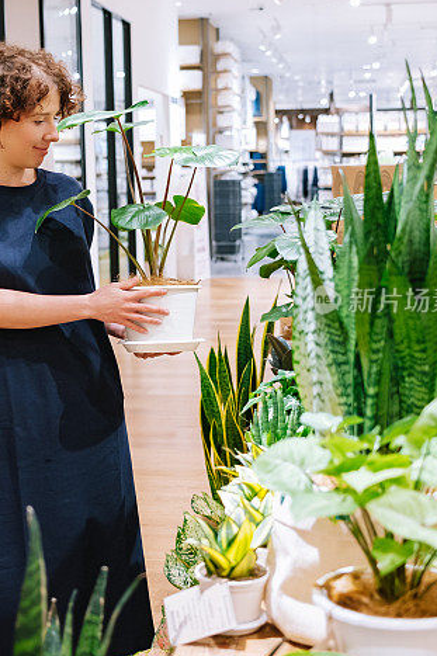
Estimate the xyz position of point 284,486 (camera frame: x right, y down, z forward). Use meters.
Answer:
(0.05, 0.13, 0.85)

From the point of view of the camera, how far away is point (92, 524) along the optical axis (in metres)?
2.06

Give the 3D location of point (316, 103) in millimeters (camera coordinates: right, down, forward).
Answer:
(2915, -6680, 30224)

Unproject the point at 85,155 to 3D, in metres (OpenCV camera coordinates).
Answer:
(-1.10, -1.42, 8.27)

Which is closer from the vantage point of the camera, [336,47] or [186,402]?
[186,402]

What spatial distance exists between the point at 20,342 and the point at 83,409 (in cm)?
19

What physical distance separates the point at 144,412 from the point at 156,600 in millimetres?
2767

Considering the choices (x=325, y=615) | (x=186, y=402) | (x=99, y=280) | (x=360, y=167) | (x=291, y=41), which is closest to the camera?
(x=325, y=615)

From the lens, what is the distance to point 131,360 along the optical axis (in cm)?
753

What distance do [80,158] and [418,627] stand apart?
7.64 meters

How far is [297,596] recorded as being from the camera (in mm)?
1104

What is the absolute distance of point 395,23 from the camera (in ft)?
51.4

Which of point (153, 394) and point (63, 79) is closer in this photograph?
point (63, 79)

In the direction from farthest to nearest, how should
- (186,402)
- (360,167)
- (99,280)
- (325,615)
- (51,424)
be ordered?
(99,280), (186,402), (360,167), (51,424), (325,615)

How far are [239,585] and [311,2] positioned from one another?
1306 centimetres

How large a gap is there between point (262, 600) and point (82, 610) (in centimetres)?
99

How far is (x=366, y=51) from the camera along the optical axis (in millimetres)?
19236

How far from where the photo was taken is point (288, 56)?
19577 mm

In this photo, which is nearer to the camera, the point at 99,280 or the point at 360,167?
the point at 360,167

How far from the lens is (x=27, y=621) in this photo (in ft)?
2.05

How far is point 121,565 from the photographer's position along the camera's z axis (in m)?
2.11

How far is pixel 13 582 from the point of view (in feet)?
6.56

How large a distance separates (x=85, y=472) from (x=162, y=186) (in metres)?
10.3
